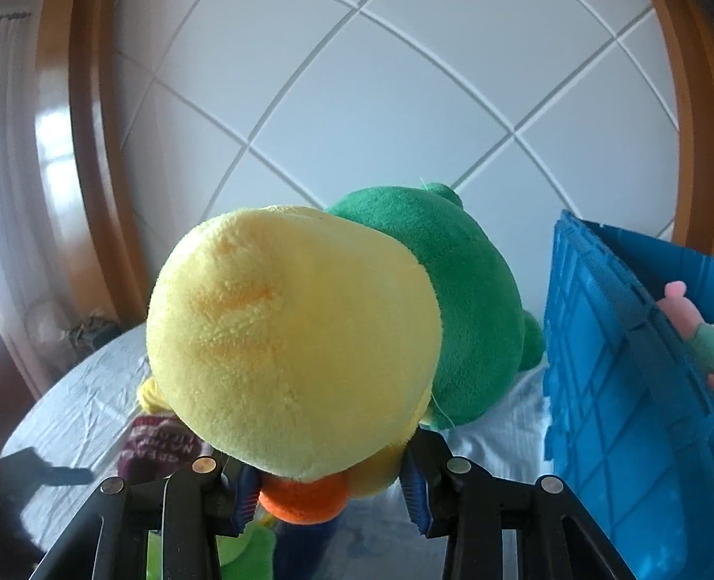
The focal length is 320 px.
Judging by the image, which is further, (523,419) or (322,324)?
(523,419)

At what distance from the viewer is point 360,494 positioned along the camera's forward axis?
0.283ft

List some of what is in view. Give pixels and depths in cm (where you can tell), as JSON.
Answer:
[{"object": "blue crate", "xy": [625, 432]}, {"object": "yellow duck plush", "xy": [291, 359], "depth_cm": 5.6}]

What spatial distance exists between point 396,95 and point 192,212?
610 millimetres

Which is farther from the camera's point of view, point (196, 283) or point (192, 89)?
point (192, 89)

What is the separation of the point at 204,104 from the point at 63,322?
3.909ft

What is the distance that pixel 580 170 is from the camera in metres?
0.527

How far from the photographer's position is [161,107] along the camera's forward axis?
66.9 centimetres

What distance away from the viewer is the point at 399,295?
69 millimetres

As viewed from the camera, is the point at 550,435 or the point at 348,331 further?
the point at 550,435

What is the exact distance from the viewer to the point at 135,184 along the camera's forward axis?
79.5 cm

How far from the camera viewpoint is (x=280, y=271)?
0.193ft

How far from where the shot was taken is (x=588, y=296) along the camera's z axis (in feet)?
0.875

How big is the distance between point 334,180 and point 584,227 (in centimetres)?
50.9

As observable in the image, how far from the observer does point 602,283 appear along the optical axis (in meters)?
0.238

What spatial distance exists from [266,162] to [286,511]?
74.3 centimetres

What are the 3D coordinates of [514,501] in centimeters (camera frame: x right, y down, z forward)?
(4.1, 5.1, 6.0)

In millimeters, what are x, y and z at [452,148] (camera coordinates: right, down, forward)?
(198, -289, 592)
